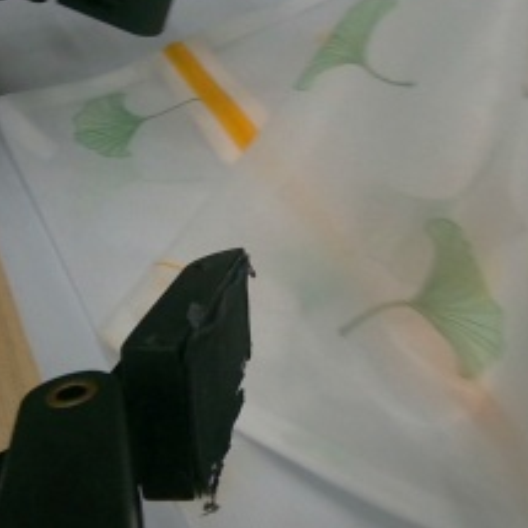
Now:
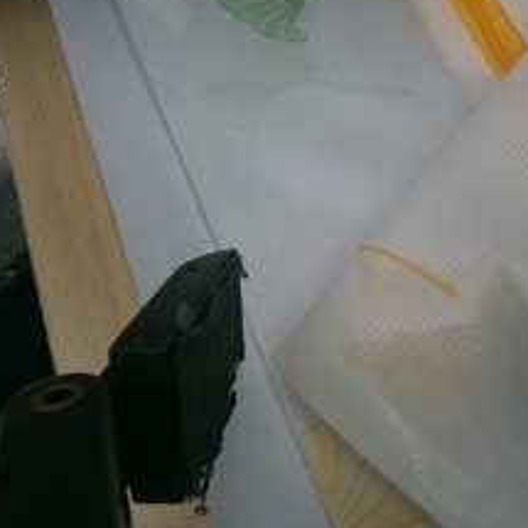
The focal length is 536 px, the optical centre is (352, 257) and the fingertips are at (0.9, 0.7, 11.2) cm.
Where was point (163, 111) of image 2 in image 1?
[40, 208]
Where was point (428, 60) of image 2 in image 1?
[209, 159]
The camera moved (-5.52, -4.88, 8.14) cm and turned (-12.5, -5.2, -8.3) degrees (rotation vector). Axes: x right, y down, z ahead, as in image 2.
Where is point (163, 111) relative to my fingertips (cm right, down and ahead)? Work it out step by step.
In image 1: (40, 208)
Lens distortion: small
Corrected for the turn = (40, 208) rotated by (12.5, 5.2, 8.3) degrees = (106, 49)
Disparity in y = 49 - 111 = -62 px
Pixels from centre = 49 - 257 = -208 px
Depth = (focal length * move down - pixels from centre * move ahead) / disparity = (536 * (-4.88) - (-208) * 8.14) / (-62) = (-2615.68 - (-1693.12)) / (-62) = -922.56 / (-62) = 14.9 cm
Right of the camera = (x - centre x) * depth / focal length = (163 - 352) * 14.9 / 536 = -5.3 cm
Down from the camera = (y - centre y) * depth / focal length = (111 - 257) * 14.9 / 536 = -4.1 cm
Offset = (right, down, depth) - fingertips = (-5.3, -4.1, 14.9) - (0.9, 0.7, 11.2) = (-6.2, -4.8, 3.7) cm
Between the fingers? no
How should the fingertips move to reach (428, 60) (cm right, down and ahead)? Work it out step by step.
In image 1: (209, 159)
Lens distortion: small
Corrected for the turn = (209, 159) rotated by (12.5, 5.2, 8.3) degrees = (277, 17)
Disparity in x = 277 - 428 = -151 px
Pixels from centre = 277 - 352 = -75 px
Depth = (focal length * move right - pixels from centre * move ahead) / disparity = (536 * (-5.52) - (-75) * 8.14) / (-151) = (-2958.72 - (-610.5)) / (-151) = -2348.22 / (-151) = 15.6 cm
Right of the camera = (x - centre x) * depth / focal length = (428 - 352) * 15.6 / 536 = 2.2 cm
Down from the camera = (y - centre y) * depth / focal length = (60 - 257) * 15.6 / 536 = -5.7 cm
Offset = (right, down, depth) - fingertips = (2.2, -5.7, 15.6) - (0.9, 0.7, 11.2) = (1.3, -6.4, 4.4) cm
Between the fingers? no
